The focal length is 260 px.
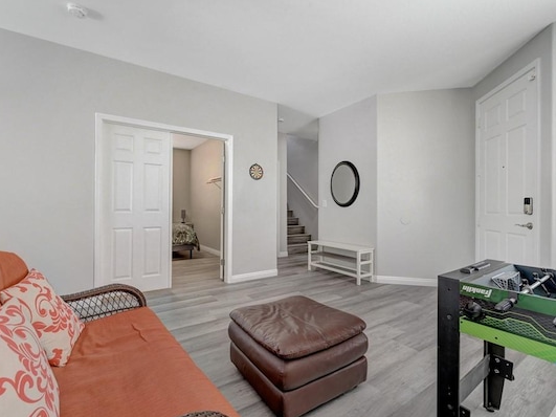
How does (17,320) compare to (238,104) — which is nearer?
(17,320)

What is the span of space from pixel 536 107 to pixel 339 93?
2.21 metres

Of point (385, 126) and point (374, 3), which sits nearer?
point (374, 3)

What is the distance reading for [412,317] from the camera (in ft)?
8.99

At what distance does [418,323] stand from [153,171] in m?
3.48

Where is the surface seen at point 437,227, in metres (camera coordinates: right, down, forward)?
(2.27, 0.28, 3.89)

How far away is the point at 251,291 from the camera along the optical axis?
3439mm

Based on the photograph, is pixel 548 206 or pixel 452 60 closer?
pixel 548 206

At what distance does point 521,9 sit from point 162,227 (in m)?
4.22

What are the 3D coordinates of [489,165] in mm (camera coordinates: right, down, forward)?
(2582, -535, 3338)

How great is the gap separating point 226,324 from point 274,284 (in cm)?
138

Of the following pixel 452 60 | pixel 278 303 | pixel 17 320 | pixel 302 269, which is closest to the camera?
pixel 17 320

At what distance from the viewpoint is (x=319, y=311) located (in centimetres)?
174

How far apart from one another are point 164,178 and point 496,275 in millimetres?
3444

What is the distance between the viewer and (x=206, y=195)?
21.5 feet

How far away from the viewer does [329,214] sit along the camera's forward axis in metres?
4.90

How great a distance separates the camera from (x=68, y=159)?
105 inches

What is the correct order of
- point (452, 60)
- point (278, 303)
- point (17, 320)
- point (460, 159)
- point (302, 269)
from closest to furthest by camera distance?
point (17, 320), point (278, 303), point (452, 60), point (460, 159), point (302, 269)

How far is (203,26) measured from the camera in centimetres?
239

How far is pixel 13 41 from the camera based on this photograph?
239cm

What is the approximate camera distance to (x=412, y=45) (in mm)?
2763

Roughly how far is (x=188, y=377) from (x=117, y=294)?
110 centimetres

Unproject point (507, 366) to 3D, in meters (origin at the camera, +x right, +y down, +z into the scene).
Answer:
(1.23, 0.85, 1.49)
